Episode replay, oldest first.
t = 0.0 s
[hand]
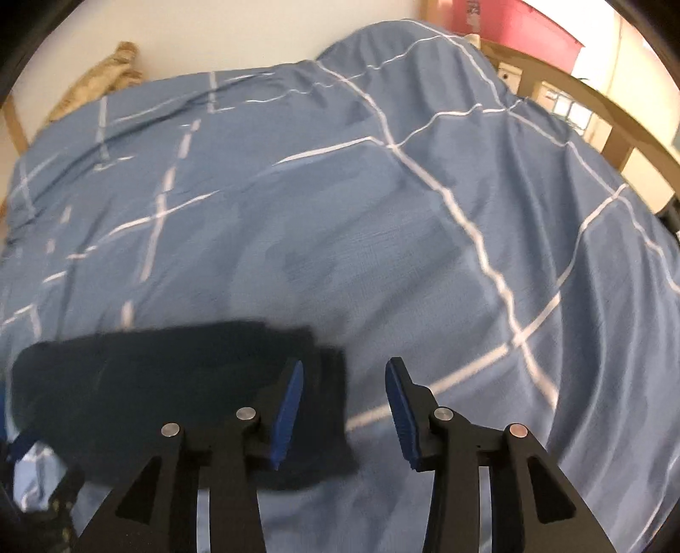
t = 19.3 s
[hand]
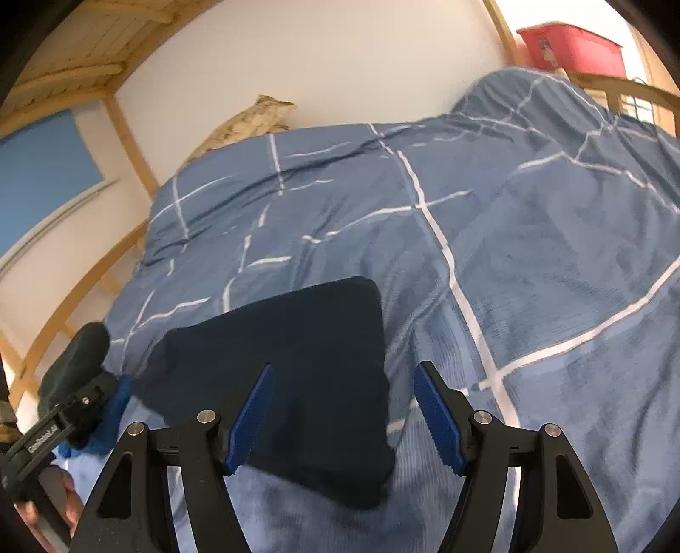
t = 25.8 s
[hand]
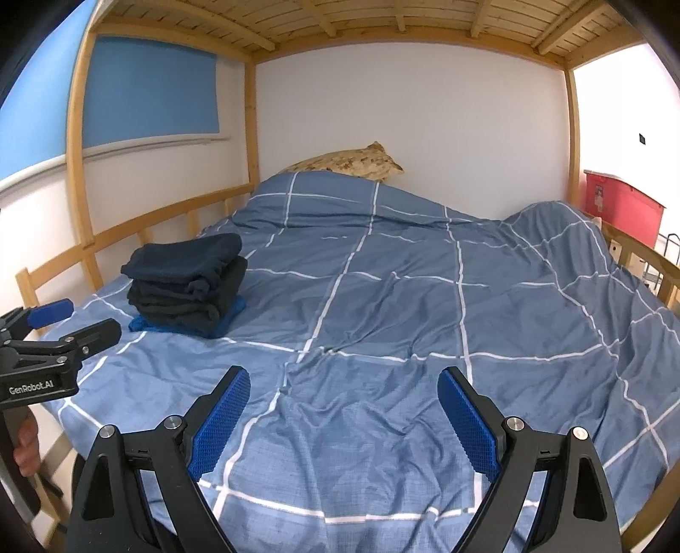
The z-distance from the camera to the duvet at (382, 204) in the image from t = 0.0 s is 23.8 cm.
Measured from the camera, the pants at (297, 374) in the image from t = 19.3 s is 17.7 cm away.
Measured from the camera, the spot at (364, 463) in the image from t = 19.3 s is 12.6 cm away.
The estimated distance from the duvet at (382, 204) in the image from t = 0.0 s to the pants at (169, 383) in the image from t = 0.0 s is 24.0 cm.
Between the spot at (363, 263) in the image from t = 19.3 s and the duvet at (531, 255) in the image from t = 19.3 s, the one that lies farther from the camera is the spot at (363, 263) in the image from t = 19.3 s.
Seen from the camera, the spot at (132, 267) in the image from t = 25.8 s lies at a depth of 40.0 cm.
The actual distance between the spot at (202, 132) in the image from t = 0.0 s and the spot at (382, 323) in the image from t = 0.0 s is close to 44.1 cm.
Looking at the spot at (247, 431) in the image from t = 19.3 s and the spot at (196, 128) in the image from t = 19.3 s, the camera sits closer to the spot at (247, 431) in the image from t = 19.3 s.
